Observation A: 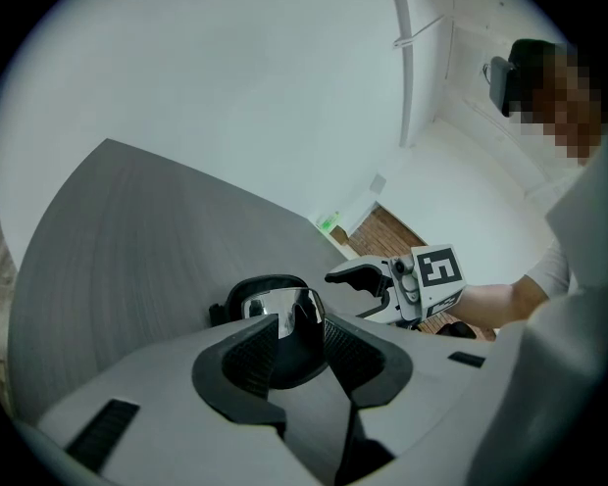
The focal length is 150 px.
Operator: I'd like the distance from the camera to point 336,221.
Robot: 1318 mm
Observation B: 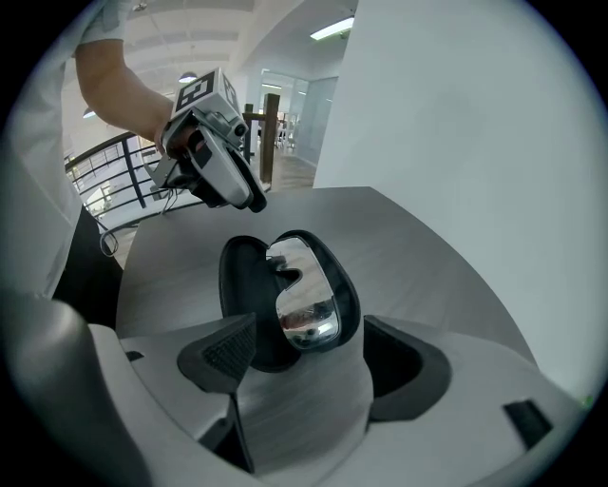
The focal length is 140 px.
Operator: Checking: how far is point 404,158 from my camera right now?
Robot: 427 mm
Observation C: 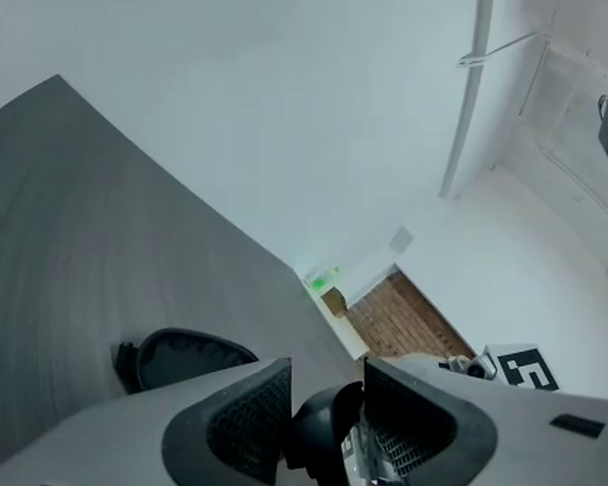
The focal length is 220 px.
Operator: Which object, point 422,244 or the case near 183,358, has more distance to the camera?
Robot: Point 422,244
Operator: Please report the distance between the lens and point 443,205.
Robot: 1708 mm
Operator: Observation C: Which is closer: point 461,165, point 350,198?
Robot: Point 350,198
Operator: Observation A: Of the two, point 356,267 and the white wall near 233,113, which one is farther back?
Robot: The white wall near 233,113
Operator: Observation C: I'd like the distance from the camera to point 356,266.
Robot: 1801 mm
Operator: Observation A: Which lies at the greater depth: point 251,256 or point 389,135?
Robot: Point 389,135
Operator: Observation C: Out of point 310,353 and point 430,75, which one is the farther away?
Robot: Point 430,75
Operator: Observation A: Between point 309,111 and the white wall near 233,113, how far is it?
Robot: 338 mm
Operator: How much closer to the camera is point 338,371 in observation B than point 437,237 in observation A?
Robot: 1221 mm
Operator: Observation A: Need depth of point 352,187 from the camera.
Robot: 1364 mm
